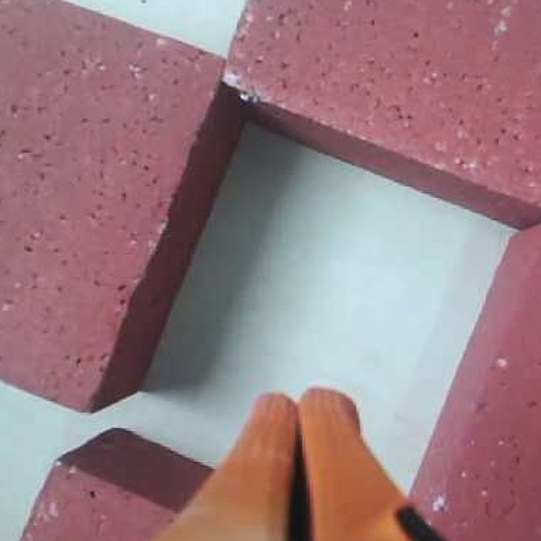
[request] By how much should the gripper move forward to bring its tips level with the brick seen at (44, 143)?
[reply] 0.11 metres
[request] Gripper-to-brick seen at (44, 143) alignment offset, please.
[reply] Left by 0.08 metres; up by 0.03 metres
